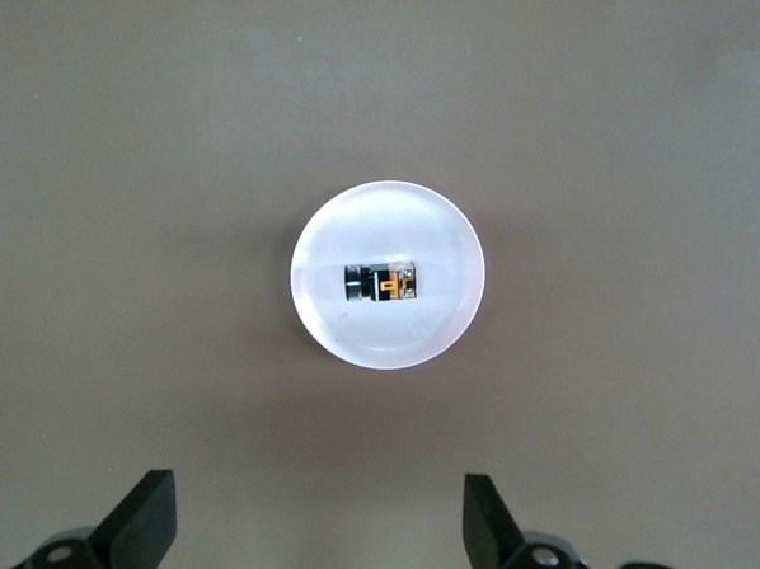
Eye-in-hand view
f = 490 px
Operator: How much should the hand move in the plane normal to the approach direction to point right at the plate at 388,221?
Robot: It's 4.4 centimetres right and 10.5 centimetres up in the gripper's frame.
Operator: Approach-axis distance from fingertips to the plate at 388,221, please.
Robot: 31.9 centimetres more.
